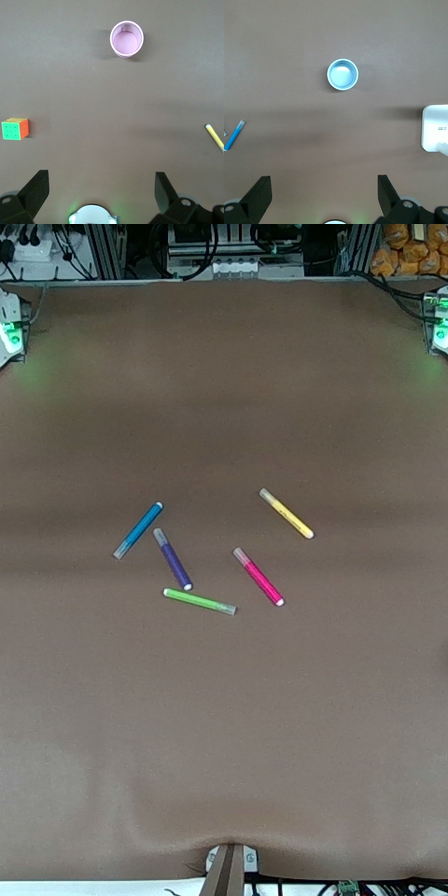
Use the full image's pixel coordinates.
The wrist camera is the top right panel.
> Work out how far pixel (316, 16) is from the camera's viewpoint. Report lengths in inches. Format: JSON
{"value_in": 23.1}
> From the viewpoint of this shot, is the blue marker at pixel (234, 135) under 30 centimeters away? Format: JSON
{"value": false}
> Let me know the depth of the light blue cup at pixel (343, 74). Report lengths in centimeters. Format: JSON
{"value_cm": 60.5}
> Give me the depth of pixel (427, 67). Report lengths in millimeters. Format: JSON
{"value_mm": 604}
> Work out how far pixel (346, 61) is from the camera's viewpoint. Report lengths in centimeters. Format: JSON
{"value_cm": 53.5}
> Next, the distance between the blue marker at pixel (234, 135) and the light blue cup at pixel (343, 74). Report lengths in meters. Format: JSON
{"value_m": 0.449}
